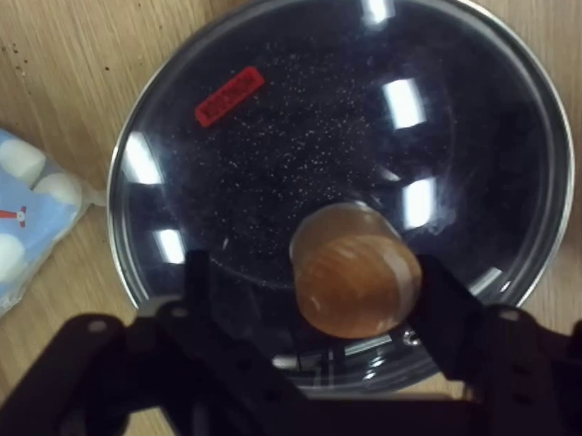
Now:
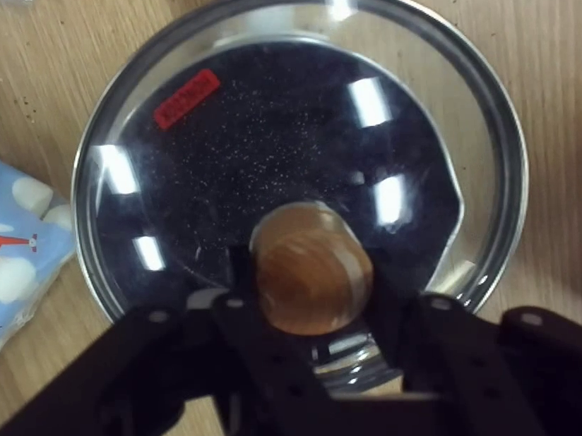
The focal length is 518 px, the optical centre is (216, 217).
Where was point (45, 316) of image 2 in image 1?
[35, 298]
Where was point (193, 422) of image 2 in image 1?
hidden
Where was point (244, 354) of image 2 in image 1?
on the gripper
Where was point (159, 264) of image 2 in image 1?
[176, 252]
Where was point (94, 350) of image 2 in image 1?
on the gripper
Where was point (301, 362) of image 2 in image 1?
on the gripper
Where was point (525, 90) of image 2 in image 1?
out of view
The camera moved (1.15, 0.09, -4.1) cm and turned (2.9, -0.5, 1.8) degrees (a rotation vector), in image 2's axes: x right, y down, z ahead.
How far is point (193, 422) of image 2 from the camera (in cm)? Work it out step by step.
Match in image 1: hidden, so can't triangulate
Depth ~ 37.5 cm
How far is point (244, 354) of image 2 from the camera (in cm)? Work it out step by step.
Match in image 1: it moves with the camera, so can't triangulate
Depth ~ 9.8 cm
